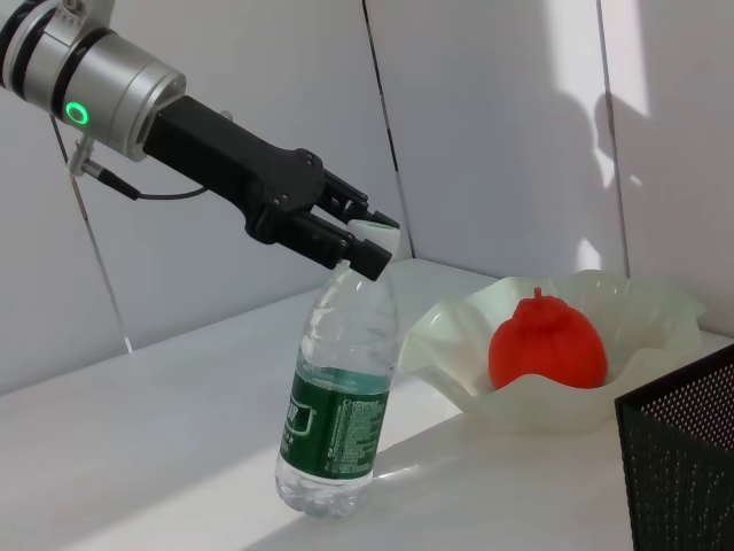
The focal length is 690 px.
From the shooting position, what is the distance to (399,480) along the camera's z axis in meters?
0.459

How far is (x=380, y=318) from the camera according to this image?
405 millimetres

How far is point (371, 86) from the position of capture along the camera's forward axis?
3.021 ft

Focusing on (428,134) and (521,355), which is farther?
(428,134)

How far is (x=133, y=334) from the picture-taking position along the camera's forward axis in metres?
0.858

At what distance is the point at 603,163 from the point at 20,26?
463mm

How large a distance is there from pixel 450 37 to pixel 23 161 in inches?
19.12

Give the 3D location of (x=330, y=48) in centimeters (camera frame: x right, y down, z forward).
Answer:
(-5.6, -29.1, 88.9)

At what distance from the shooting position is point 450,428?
20.12 inches

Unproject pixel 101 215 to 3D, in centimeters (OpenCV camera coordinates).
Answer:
(-31.8, -7.2, 81.6)

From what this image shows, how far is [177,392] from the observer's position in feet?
2.272

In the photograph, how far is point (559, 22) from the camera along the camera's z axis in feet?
1.991

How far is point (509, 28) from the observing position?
66.5cm

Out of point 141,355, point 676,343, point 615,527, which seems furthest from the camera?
point 141,355

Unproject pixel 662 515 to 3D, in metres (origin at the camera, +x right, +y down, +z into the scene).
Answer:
(0.114, 0.095, 0.279)

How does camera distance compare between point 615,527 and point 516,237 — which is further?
point 516,237

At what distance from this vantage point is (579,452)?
447 mm

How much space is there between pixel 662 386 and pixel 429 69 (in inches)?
23.19

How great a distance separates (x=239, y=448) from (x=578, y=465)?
0.861 ft

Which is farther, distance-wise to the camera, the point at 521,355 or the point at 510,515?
the point at 521,355

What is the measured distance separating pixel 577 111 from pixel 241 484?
422 mm

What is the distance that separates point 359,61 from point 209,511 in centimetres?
62.4

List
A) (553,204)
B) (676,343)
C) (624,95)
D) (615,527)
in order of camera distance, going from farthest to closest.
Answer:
1. (553,204)
2. (624,95)
3. (676,343)
4. (615,527)
